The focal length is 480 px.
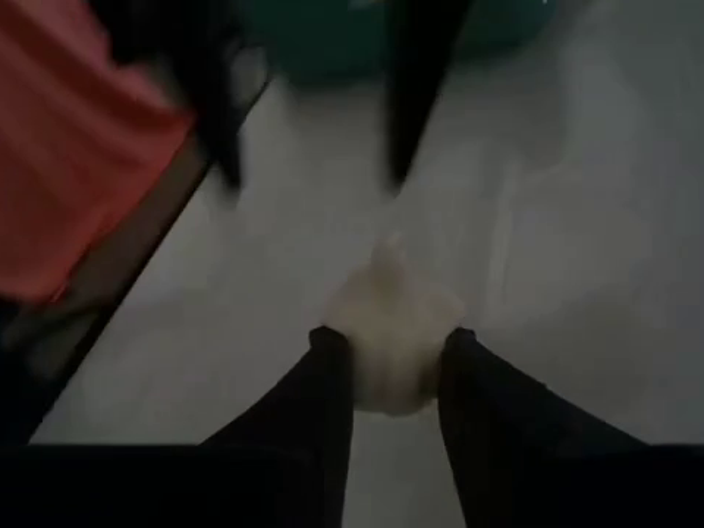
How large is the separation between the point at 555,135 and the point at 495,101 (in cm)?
4.4

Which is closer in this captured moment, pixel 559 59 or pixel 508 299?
pixel 508 299

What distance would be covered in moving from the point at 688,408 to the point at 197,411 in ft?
0.521

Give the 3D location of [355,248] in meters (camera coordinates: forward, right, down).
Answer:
(0.208, 0.002, -0.007)

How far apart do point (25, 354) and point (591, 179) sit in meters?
0.268

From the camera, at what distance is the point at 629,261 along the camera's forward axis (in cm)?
15.9

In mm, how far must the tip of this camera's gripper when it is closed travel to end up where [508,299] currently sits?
72

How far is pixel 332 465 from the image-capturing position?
70 mm

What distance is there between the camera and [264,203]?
0.255m

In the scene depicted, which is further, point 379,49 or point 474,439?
point 379,49

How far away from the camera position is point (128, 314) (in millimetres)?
233

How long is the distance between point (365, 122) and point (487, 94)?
6.7 cm

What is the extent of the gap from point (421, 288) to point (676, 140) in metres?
0.146

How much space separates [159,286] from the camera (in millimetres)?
240

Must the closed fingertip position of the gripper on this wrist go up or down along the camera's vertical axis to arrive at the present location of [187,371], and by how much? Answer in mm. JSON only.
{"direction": "down", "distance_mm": 25}

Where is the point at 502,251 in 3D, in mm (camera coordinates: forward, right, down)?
(180, 57, -5)

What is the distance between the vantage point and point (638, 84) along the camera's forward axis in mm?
214

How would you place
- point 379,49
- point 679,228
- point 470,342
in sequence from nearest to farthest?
point 470,342 → point 679,228 → point 379,49

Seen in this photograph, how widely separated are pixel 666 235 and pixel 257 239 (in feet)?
0.563

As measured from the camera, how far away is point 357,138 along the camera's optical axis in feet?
0.864

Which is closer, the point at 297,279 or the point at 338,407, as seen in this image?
the point at 338,407

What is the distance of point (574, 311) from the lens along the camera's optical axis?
0.506 ft

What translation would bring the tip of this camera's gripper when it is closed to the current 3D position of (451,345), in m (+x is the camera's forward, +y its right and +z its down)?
(-0.012, 0.010, -0.003)

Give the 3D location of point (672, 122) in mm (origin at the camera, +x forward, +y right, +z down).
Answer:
(192, 130, -57)

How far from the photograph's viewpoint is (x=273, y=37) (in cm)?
29.1

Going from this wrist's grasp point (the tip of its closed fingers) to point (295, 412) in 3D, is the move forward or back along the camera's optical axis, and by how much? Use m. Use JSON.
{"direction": "back", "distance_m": 0.042}

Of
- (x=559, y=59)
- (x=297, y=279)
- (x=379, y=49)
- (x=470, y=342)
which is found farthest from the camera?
(x=379, y=49)
